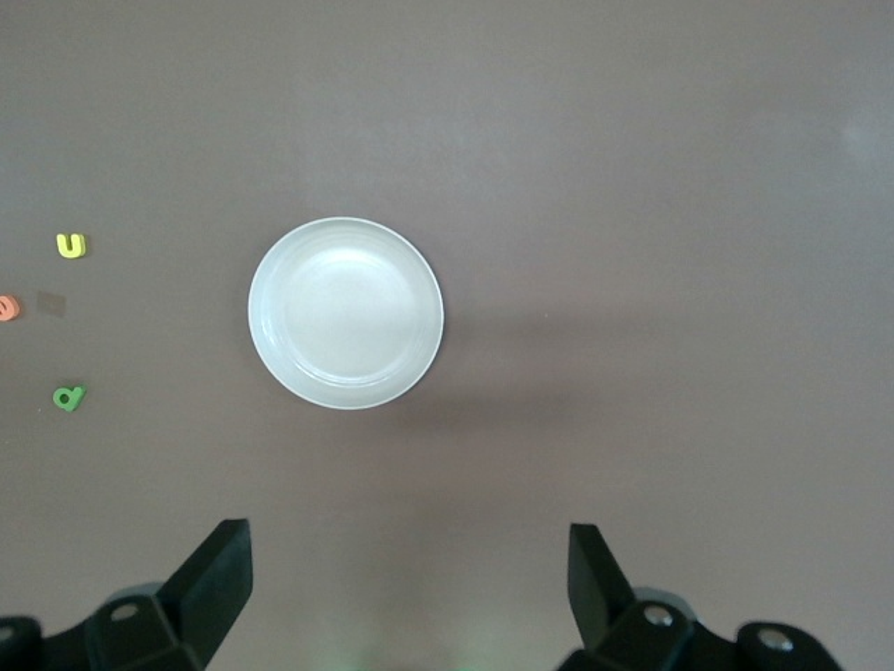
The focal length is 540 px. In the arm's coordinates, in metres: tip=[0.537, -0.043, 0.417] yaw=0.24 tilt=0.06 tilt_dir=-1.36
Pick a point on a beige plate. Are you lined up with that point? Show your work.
Beige plate: at (347, 313)
Going straight down, the gripper lands at: (436, 326)
Gap right in the image ≈ -0.094 m
Gap up in the image ≈ 0.012 m
Image right, in the arm's axes = (cos(yaw), sin(yaw)) = (cos(0.24), sin(0.24)) = (0.971, 0.238)
Image up, in the arm's axes = (-sin(yaw), cos(yaw)) = (-0.238, 0.971)
Move = gap right × image right + gap up × image up = -0.094 × (0.971, 0.238) + 0.012 × (-0.238, 0.971) = (-0.094, -0.011) m
Target = tip + move = (0.537, -0.043) + (-0.094, -0.011) = (0.443, -0.054) m
Distance to move = √((-0.094)² + (-0.011)²) = 0.095 m
Lined up (within 0.02 m)? 0.095 ≥ 0.02, so no
